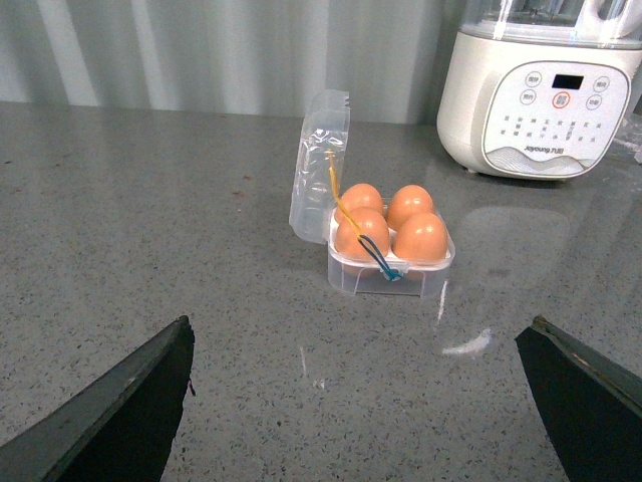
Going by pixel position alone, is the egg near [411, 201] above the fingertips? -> Yes.
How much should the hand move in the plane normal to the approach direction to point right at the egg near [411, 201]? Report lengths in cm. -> 6.9 cm right, 6.7 cm down.
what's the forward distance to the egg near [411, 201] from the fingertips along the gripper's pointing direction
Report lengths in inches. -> Roughly 9.3 in.
